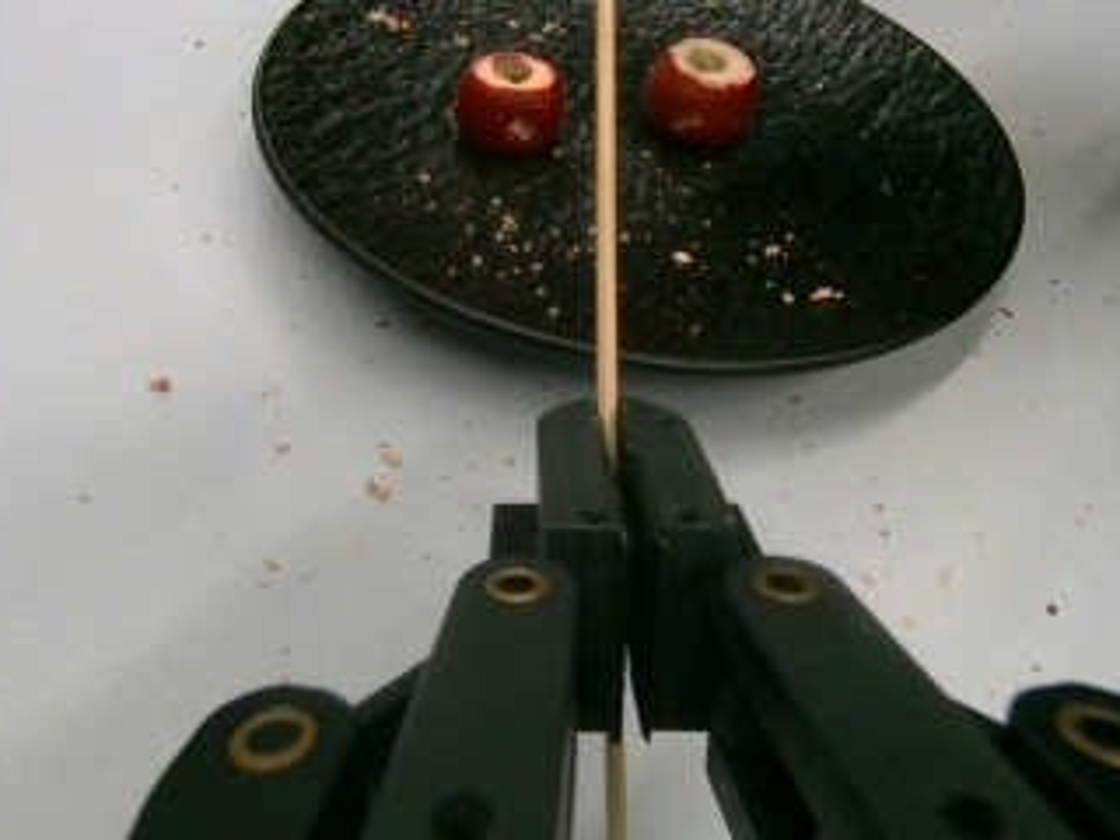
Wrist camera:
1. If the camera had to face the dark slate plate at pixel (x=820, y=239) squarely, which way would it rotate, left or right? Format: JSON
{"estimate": "right"}
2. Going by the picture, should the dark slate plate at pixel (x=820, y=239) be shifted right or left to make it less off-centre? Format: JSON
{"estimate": "left"}
